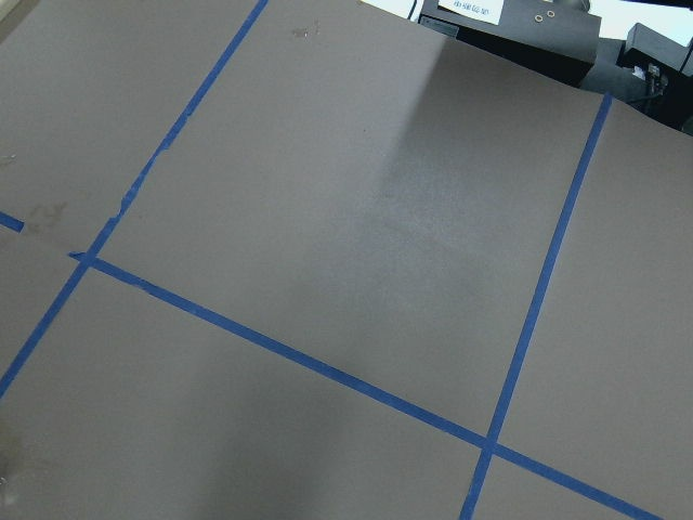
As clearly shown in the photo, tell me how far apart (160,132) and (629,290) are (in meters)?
0.495

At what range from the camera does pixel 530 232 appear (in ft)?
1.657

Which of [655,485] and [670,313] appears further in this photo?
[670,313]

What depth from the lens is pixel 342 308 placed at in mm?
467

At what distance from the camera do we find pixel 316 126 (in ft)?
1.728

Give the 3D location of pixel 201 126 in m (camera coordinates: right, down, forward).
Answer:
(-0.151, -0.136, 0.517)

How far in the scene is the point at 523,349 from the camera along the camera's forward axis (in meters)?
0.467

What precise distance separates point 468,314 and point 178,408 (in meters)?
0.274

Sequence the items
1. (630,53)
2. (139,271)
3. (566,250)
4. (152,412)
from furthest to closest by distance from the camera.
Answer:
(630,53) → (566,250) → (139,271) → (152,412)

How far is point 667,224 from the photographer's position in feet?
1.703

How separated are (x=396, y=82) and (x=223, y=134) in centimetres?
19.6

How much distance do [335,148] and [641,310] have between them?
34.3cm

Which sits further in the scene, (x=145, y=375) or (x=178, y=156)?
(x=178, y=156)

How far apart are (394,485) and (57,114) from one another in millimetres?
484

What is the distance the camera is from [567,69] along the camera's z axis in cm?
63.2

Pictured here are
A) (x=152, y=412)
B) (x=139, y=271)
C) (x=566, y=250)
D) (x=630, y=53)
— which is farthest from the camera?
(x=630, y=53)

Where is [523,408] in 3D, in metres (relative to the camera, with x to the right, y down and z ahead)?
(0.158, 0.135, 0.450)

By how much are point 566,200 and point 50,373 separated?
51.7 cm

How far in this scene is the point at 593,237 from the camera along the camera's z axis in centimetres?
50.8

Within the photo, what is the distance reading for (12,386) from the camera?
1.393ft

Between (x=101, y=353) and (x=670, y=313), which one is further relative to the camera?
(x=670, y=313)

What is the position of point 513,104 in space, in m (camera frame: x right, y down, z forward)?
(0.183, -0.170, 0.552)

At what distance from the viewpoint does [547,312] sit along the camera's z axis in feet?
1.575
